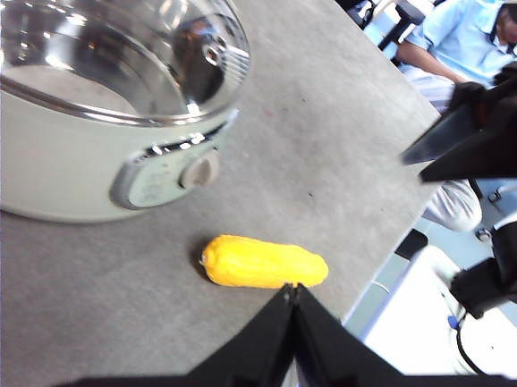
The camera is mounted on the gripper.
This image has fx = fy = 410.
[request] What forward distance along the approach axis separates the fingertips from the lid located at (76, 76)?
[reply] 30.6 cm.
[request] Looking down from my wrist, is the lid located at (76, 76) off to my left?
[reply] Yes.
